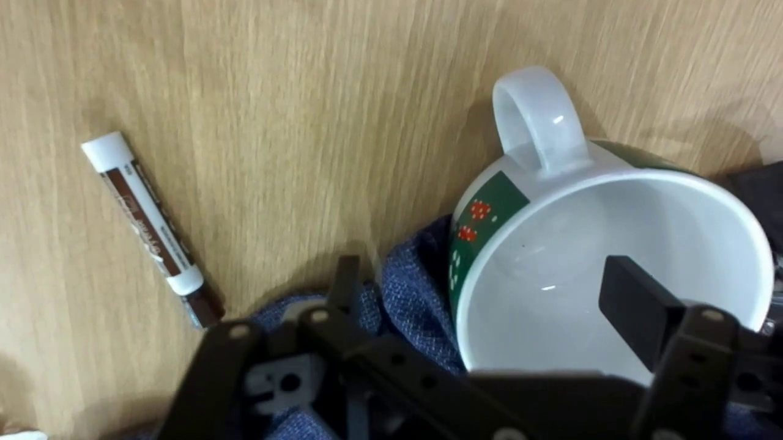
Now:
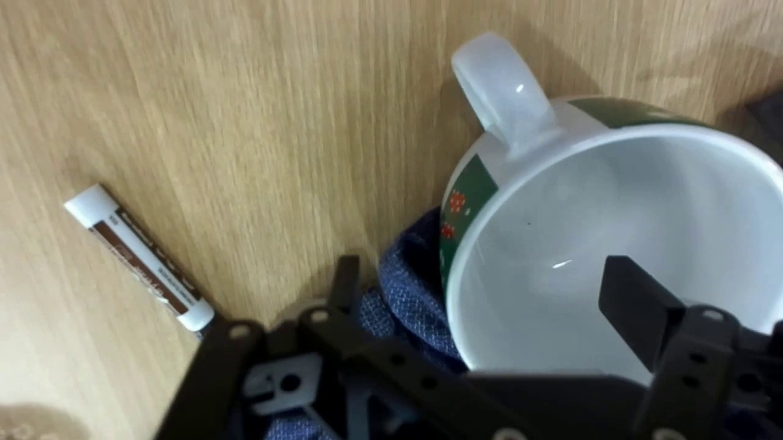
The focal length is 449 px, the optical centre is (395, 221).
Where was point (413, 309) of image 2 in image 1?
[405, 307]
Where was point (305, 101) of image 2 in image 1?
[343, 94]
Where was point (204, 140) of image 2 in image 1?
[236, 111]
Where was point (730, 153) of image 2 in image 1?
[719, 209]
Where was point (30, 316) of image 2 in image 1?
[5, 253]
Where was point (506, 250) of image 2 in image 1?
[498, 267]
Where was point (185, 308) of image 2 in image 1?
[177, 270]
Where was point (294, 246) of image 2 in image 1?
[298, 229]
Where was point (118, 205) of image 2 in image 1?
[134, 157]
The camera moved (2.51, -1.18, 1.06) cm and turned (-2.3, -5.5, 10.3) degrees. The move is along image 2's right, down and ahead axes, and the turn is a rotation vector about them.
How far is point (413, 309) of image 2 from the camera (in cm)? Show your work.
In image 1: (405, 307)
Lens distortion: small
Corrected for the turn = (405, 307) rotated by (2.3, 5.5, -10.3) degrees = (462, 282)
Parallax in x = 462 − 413 = 49 px
Pixels from centre = 462 − 395 = 67 px
Depth = (focal length × move right − pixels from centre × move ahead) / parallax = (449 × 2.51 − 67 × 1.06) / 49 = (1126.99 − 71.02) / 49 = 1055.97 / 49 = 21.6 cm
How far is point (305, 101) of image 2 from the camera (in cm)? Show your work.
In image 1: (343, 94)
Lens distortion: small
Corrected for the turn = (343, 94) rotated by (2.3, 5.5, -10.3) degrees = (362, 83)
Parallax in x = 362 − 305 = 57 px
Pixels from centre = 362 − 395 = -33 px
Depth = (focal length × move right − pixels from centre × move ahead) / parallax = (449 × 2.51 − (-33) × 1.06) / 57 = (1126.99 − (-34.98)) / 57 = 1161.97 / 57 = 20.4 cm
